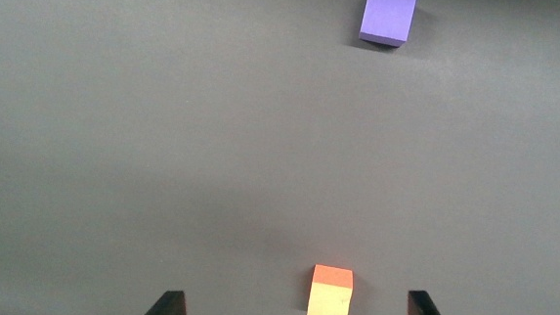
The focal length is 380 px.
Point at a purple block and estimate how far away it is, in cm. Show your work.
Position in the image: (387, 15)
Edges: (363, 11), (412, 21)
Apparent size = sqrt((412 - 363)^2 + (21 - 11)^2) = 50 px
Real size ≈ 6.4 cm
Depth = focal length * real size / apparent size = 380 * 6.4 / 50 = 48.6 cm
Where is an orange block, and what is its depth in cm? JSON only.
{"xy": [330, 293], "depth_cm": 56.0}
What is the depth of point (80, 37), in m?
0.58
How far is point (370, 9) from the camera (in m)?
0.48
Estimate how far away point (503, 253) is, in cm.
58.5
